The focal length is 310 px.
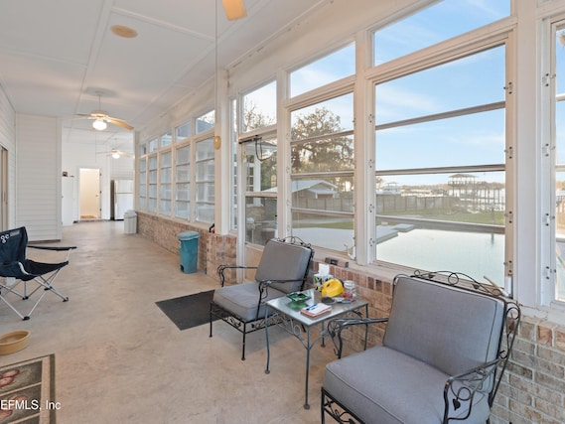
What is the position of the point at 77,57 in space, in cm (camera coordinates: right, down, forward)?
(-288, -218, 421)

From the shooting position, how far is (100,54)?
411cm

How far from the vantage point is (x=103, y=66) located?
451 cm

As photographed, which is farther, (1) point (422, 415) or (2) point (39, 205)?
(2) point (39, 205)

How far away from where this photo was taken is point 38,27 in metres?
3.44

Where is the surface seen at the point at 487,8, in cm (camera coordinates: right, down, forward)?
(131, -131, 203)

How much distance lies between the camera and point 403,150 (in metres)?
2.50

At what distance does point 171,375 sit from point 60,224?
290 inches

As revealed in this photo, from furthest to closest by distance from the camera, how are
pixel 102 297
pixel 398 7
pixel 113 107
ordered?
1. pixel 113 107
2. pixel 102 297
3. pixel 398 7

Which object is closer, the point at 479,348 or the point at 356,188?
the point at 479,348

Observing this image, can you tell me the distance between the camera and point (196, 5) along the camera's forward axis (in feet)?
10.1

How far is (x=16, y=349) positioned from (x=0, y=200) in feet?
15.3

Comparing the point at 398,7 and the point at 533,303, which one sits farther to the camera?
the point at 398,7

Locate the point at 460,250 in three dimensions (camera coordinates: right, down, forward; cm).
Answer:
(123, 27, 219)

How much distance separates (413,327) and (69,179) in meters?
13.1

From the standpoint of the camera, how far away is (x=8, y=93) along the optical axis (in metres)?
5.79

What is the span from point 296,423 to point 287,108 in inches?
116

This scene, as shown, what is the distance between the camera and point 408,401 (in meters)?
1.43

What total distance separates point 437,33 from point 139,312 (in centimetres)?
393

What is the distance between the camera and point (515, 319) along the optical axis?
1.80 metres

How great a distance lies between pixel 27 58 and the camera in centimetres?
425

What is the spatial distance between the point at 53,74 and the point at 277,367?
5.62m

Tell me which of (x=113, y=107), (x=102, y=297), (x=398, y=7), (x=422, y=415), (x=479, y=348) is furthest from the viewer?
(x=113, y=107)
